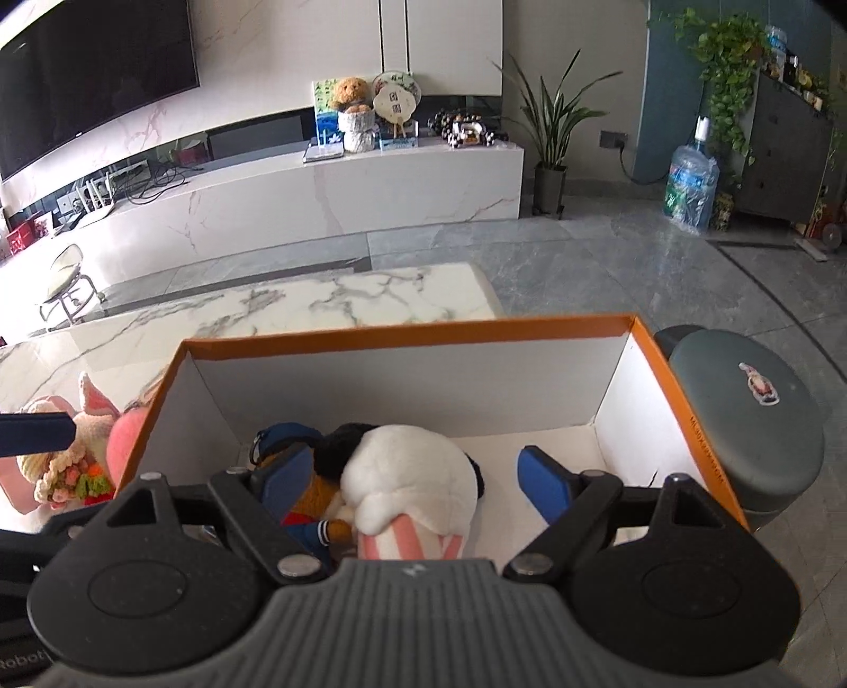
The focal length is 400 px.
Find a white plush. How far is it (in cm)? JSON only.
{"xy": [401, 469], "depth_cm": 18.5}
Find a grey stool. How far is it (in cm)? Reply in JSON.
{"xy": [736, 419], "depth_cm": 28.9}
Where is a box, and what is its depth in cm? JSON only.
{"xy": [586, 388], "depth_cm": 26.1}
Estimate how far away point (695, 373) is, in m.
0.339
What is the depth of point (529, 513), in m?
0.244
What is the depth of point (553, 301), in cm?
111.0
